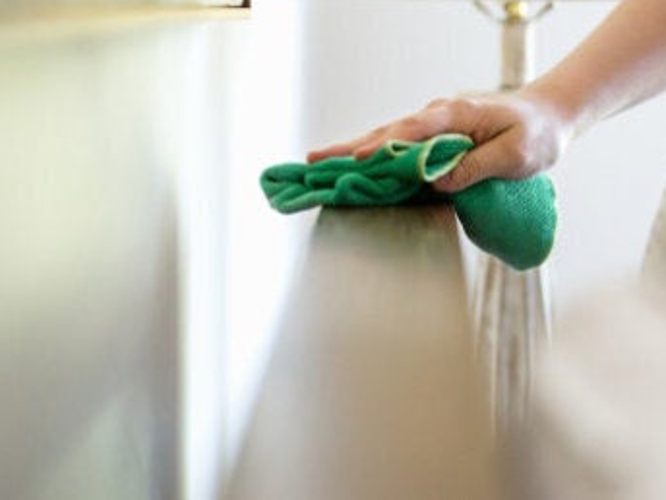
- Is the point at (x=568, y=22) nearer to the camera than the point at (x=448, y=400), or the other way round?
- The point at (x=448, y=400)
- Is the microfiber cloth at (x=411, y=177) nearer to the camera than the lamp stem, or the other way round?
- The microfiber cloth
- Is the point at (x=603, y=343) nearer to the camera than the point at (x=378, y=68), or the other way round?
- The point at (x=603, y=343)
- How far are the microfiber cloth at (x=411, y=177) and the lamp stem at (x=502, y=283) from each other, in meters?
- 0.86 m
- Judging from the image, how far is the point at (x=378, y=68) from the point at (x=603, y=343), in meters?
- 2.15 m
